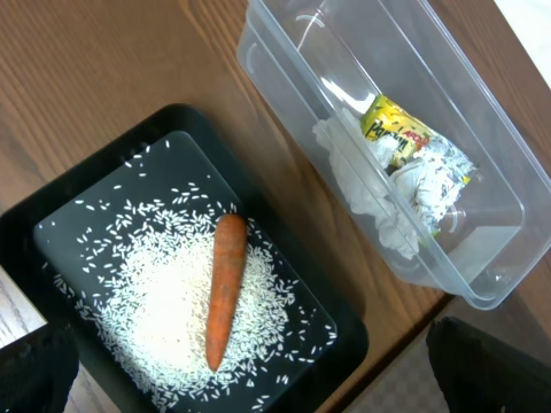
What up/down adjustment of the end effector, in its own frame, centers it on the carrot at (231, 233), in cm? Down: 8.5cm
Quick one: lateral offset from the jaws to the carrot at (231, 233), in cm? Left: 1.5cm
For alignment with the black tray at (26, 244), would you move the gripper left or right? Left
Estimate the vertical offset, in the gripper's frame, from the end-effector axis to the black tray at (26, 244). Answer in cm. Down: 8.5cm
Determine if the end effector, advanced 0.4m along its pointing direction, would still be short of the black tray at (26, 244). No
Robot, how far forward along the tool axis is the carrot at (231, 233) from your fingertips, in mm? About 200mm
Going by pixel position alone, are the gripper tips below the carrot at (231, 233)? Yes
